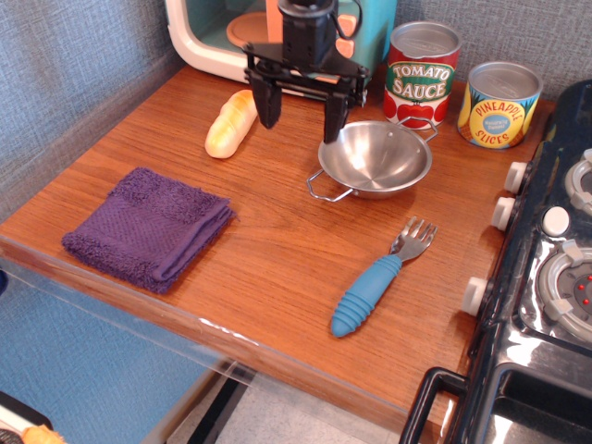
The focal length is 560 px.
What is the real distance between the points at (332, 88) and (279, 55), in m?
0.048
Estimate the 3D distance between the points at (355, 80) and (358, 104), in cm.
1.9
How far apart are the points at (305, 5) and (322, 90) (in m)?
0.070
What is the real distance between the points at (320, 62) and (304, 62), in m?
0.013
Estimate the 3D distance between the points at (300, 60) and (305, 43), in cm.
1.5
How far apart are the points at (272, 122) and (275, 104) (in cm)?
1.5
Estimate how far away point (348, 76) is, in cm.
41.9
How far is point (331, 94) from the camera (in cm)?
43.1
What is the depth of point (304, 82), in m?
0.442
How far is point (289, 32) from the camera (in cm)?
40.8
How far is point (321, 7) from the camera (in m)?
0.392
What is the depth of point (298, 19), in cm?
38.9
